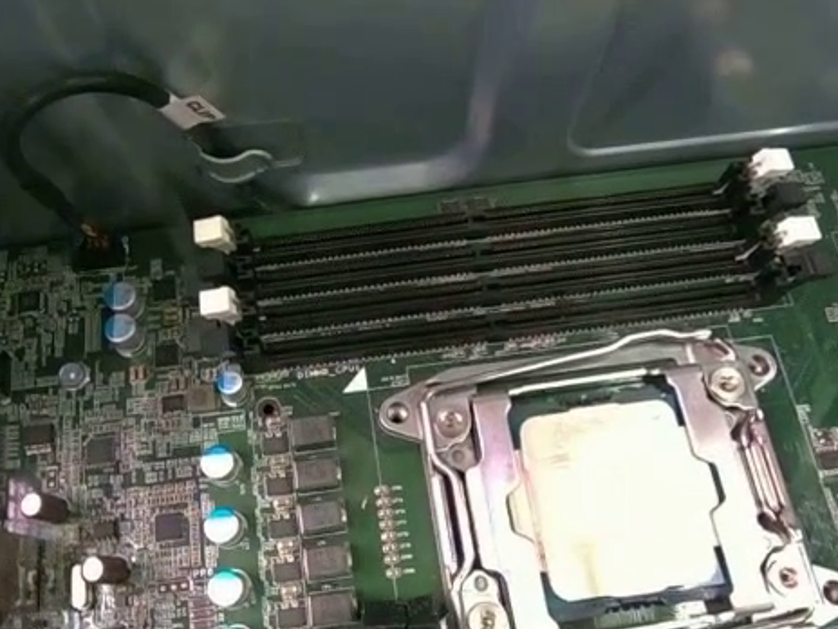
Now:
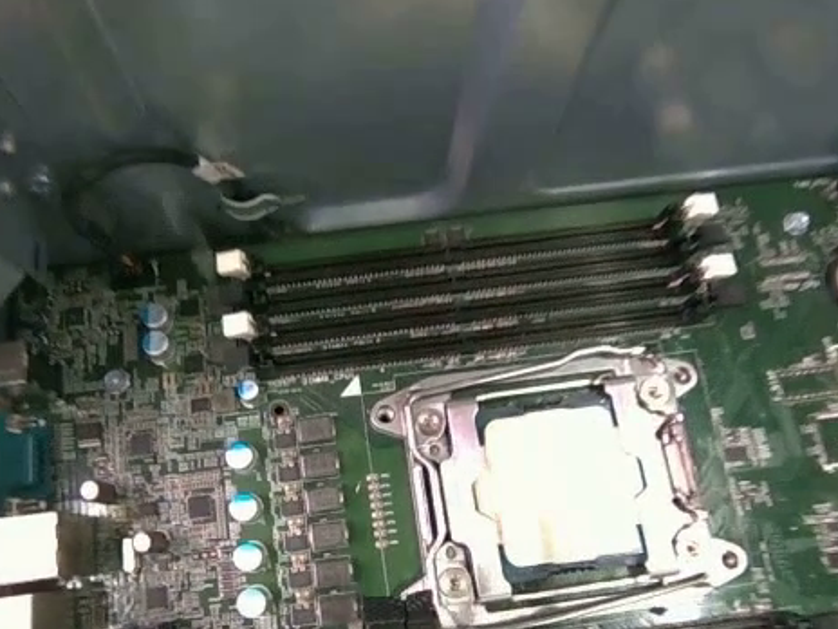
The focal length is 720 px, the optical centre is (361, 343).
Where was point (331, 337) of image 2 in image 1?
[332, 322]
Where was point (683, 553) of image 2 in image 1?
[776, 584]
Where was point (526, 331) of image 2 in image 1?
[565, 314]
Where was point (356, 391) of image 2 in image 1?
[362, 386]
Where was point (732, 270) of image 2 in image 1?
[816, 234]
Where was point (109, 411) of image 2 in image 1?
[63, 411]
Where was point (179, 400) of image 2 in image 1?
[148, 397]
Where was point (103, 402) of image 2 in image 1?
[58, 400]
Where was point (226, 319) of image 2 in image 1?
[204, 296]
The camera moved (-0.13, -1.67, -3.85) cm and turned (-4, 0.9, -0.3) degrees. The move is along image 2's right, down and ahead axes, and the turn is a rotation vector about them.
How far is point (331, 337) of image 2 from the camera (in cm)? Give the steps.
Match in image 1: (332, 322)
Lens distortion: small
With the camera's turn undone = (332, 322) rotated by (4, -0.9, 0.3) degrees = (321, 271)
Shift in y = 271 - 337 = -66 px
Pixels from centre = 271 - 343 = -72 px
Depth = (focal length × move down - pixels from centre × move ahead) / shift = (720 × (-1.67) - (-72) × (-3.85)) / (-66) = (-1202.4 - 277.2) / (-66) = -1479.6 / (-66) = 22.4 cm
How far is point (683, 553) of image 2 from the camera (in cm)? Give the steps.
Match in image 1: (776, 584)
Lens distortion: small
With the camera's turn undone = (776, 584) rotated by (4, -0.9, 0.3) degrees = (752, 530)
Shift in x = 752 - 683 = 69 px
Pixels from centre = 752 - 361 = 391 px
Depth = (focal length × move right - pixels from centre × move ahead) / shift = (720 × (-0.13) - 391 × (-3.85)) / 69 = (-93.6 - (-1505.35)) / 69 = 1411.75 / 69 = 20.5 cm
